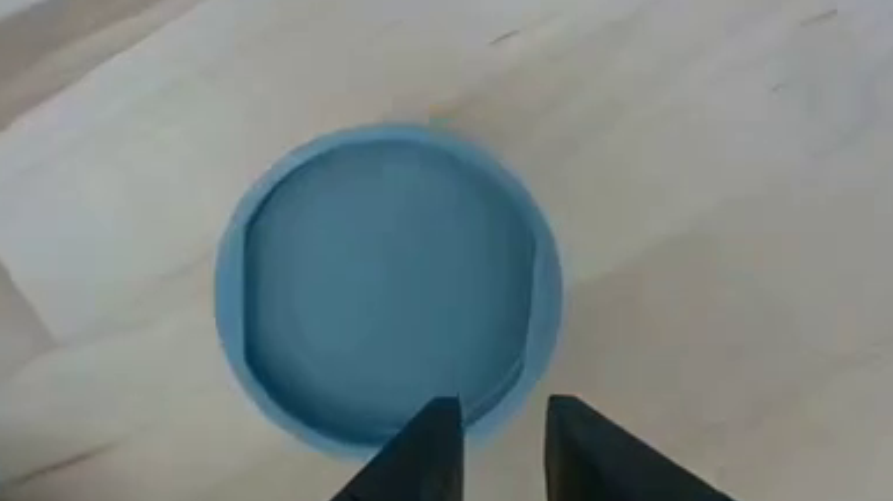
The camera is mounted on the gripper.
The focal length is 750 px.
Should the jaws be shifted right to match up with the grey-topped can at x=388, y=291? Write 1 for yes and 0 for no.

0

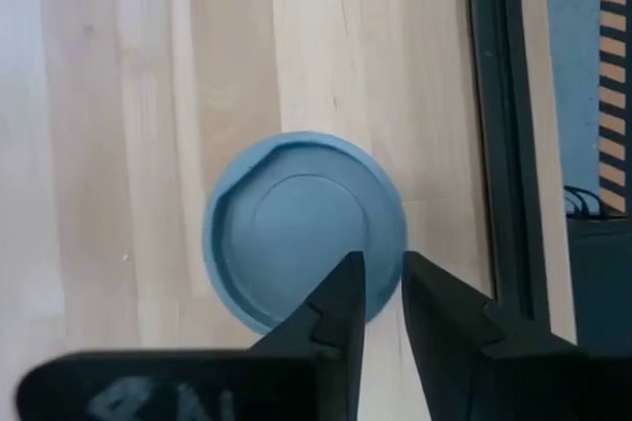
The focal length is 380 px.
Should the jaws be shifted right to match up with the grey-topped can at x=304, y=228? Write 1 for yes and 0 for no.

0

